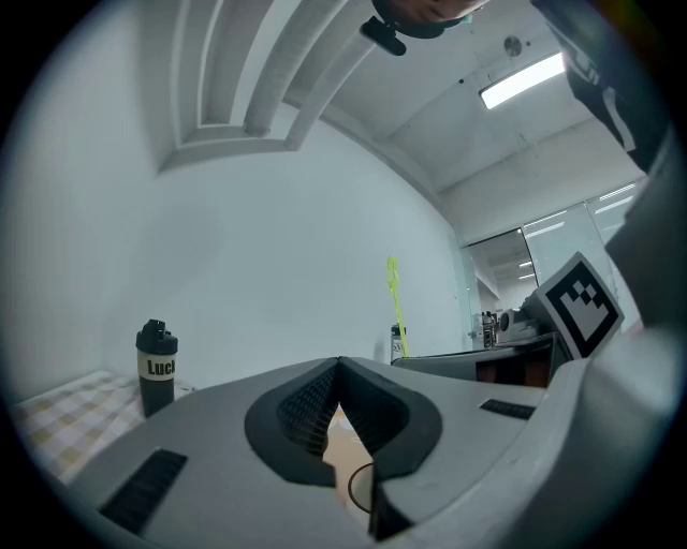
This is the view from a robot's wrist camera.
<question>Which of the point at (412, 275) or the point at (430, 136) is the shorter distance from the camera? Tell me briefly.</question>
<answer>Should be the point at (412, 275).</answer>
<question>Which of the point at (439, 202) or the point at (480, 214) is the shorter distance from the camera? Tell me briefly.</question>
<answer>Should be the point at (480, 214).</answer>
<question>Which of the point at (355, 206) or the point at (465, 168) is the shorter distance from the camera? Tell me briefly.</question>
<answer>Should be the point at (355, 206).</answer>
